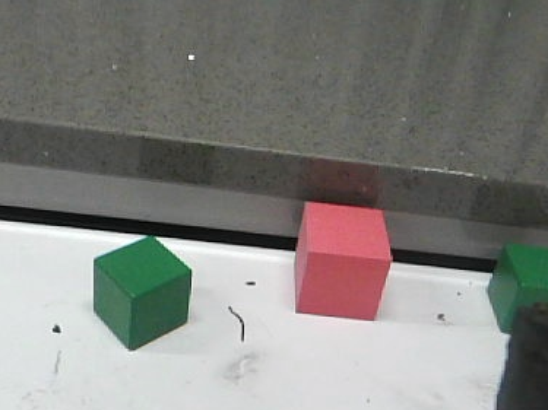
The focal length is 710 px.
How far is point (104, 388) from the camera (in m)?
0.447
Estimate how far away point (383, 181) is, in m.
0.543
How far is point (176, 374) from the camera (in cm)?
46.3
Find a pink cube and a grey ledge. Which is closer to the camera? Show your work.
Pink cube: at (341, 256), depth ≈ 49.2 cm
Grey ledge: at (154, 70), depth ≈ 61.8 cm
Compare the depths: 49.2 < 61.8
Closer: pink cube
